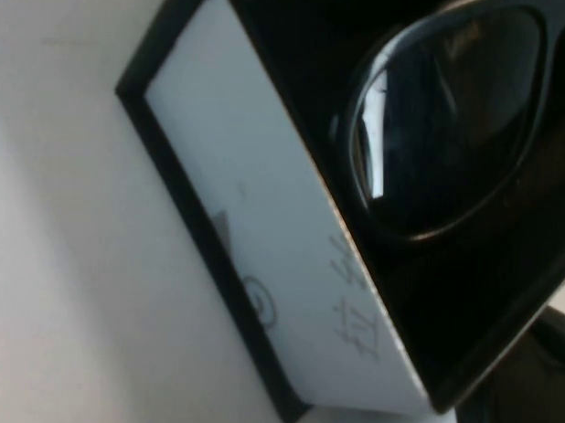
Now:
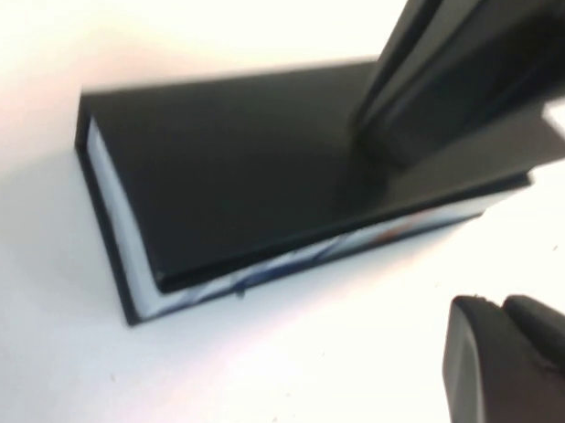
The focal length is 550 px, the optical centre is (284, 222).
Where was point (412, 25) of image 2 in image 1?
out of view
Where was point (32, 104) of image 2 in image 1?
out of view
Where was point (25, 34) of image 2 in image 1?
out of view
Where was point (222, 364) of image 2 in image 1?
out of view
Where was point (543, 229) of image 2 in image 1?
out of view
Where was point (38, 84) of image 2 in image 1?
out of view
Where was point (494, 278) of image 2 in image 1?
out of view
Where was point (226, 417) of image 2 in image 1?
out of view
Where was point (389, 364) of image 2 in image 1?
out of view
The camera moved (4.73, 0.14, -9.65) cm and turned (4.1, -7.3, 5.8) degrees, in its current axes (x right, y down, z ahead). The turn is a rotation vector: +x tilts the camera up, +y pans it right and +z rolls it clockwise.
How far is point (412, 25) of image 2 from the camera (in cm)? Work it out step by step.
In image 1: out of view, so can't triangulate
Estimated depth ≈ 12.9 cm
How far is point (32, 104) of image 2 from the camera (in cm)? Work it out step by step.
In image 1: out of view, so can't triangulate
Estimated depth ≈ 19.8 cm
